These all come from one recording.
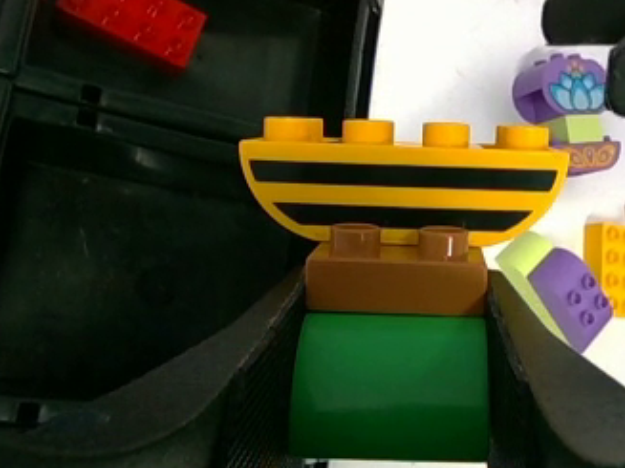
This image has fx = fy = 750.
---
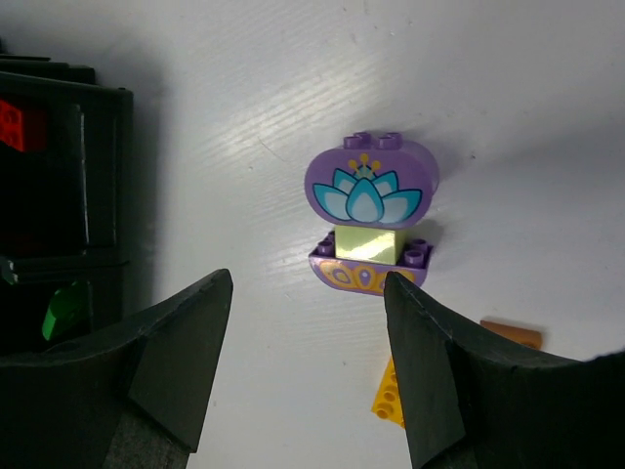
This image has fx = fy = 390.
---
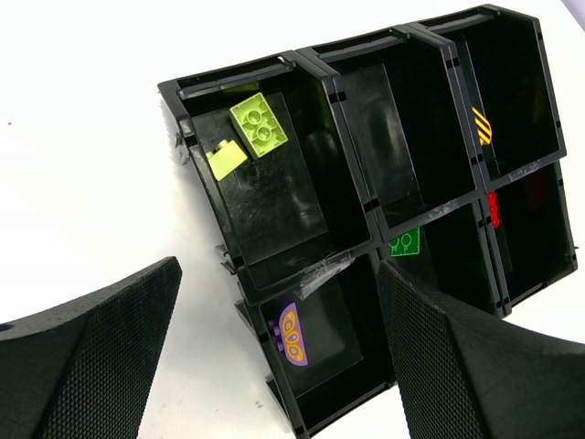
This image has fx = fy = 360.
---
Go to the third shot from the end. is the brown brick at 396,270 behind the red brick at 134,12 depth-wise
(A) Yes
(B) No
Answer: (B) No
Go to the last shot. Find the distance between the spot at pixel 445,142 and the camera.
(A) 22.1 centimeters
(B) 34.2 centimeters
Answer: (B) 34.2 centimeters
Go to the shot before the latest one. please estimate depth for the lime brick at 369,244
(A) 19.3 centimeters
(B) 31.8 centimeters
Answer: (A) 19.3 centimeters
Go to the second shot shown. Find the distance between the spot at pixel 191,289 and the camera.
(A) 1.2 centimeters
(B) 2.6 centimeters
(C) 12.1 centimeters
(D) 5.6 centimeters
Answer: (C) 12.1 centimeters
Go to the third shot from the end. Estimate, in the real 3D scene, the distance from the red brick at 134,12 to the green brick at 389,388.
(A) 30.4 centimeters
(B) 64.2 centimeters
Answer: (A) 30.4 centimeters
